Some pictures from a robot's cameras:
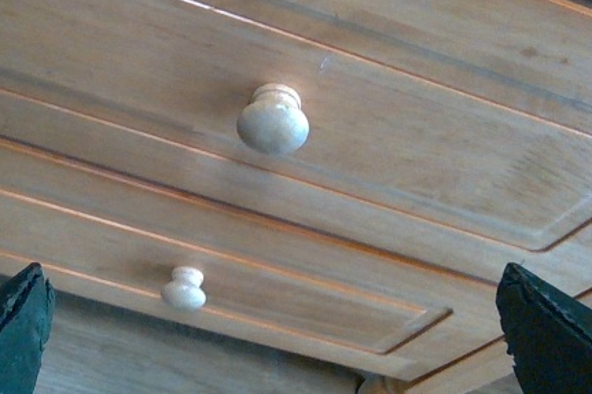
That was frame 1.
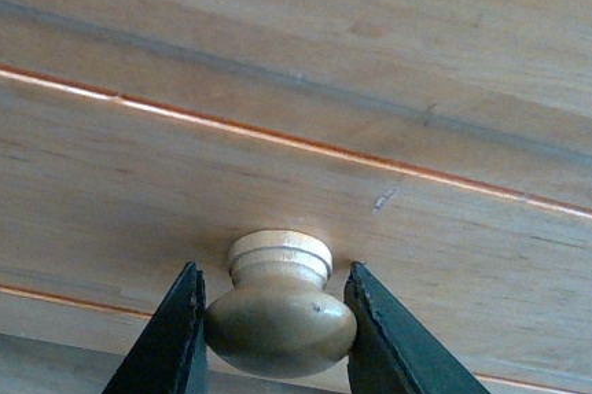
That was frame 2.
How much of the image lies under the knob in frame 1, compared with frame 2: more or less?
More.
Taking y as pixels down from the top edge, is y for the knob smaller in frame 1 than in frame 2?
Yes.
